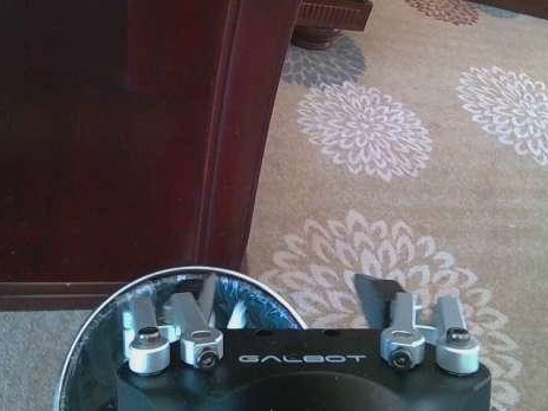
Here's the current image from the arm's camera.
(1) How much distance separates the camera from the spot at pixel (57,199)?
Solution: 0.604 m
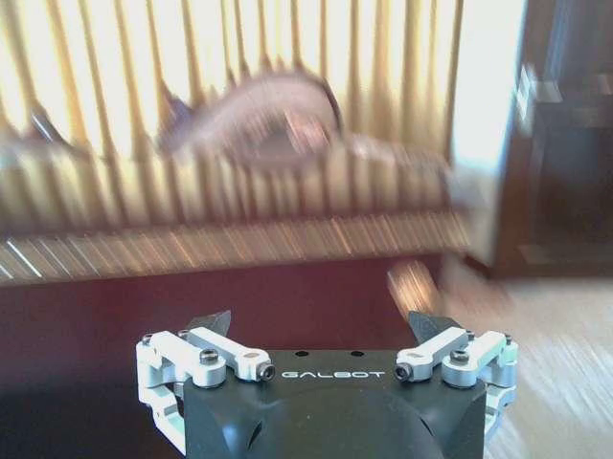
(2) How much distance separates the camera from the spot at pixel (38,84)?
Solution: 2.027 m
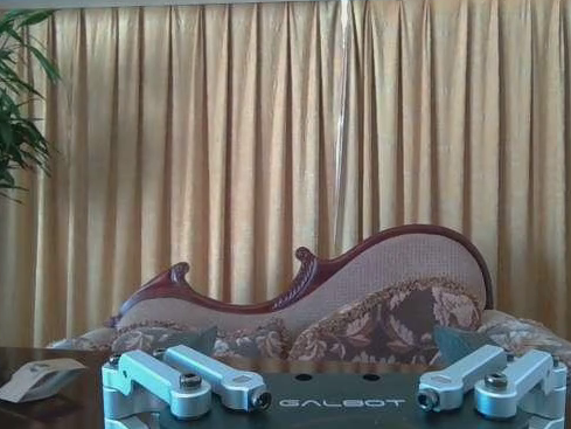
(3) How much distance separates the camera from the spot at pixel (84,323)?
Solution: 2.707 m
